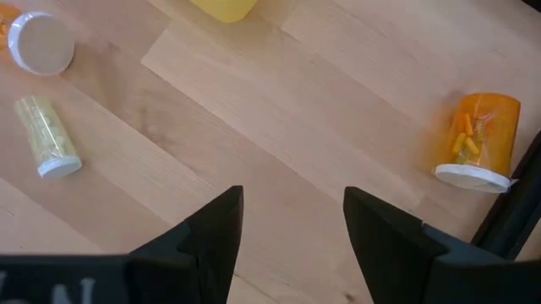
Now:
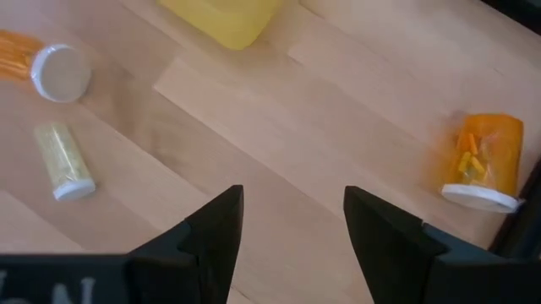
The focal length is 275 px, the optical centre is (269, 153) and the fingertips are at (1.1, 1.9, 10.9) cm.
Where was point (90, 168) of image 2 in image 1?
[75, 144]
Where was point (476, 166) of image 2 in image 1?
[471, 147]
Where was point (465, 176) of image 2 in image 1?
[459, 157]
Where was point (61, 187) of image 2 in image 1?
[45, 164]
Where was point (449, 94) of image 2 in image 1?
[448, 74]
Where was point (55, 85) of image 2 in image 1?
[35, 56]
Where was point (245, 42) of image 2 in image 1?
[239, 14]
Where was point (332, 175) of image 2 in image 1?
[331, 157]
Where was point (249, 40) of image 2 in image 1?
[243, 13]
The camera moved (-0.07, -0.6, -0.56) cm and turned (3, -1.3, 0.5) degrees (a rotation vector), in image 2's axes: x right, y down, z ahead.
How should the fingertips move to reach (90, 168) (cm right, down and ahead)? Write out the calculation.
In image 1: (75, 144)
Lens distortion: small
Corrected for the turn = (75, 144) rotated by (-3, 1.3, -0.5) degrees = (84, 160)
Shift in y = 160 - 168 = -8 px, too small to triangulate
Depth ≈ 23.6 cm
Right of the camera ≈ -15.6 cm
Down from the camera ≈ 1.3 cm
From the fingertips = (right, down, depth) - fingertips = (-15.6, 1.3, 23.6) - (1.1, 1.9, 10.9) = (-16.7, -0.6, 12.7) cm
Would the fingertips close on that exact spot? no
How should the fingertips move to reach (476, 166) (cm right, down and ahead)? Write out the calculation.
In image 1: (471, 147)
Lens distortion: small
Corrected for the turn = (471, 147) rotated by (-3, 1.3, -0.5) degrees = (481, 160)
Shift in y = 160 - 166 = -6 px, too small to triangulate
Depth ≈ 21.1 cm
Right of the camera ≈ 16.1 cm
Down from the camera ≈ 1.1 cm
From the fingertips = (right, down, depth) - fingertips = (16.1, 1.1, 21.1) - (1.1, 1.9, 10.9) = (15.0, -0.8, 10.2) cm
Would the fingertips close on that exact spot? no
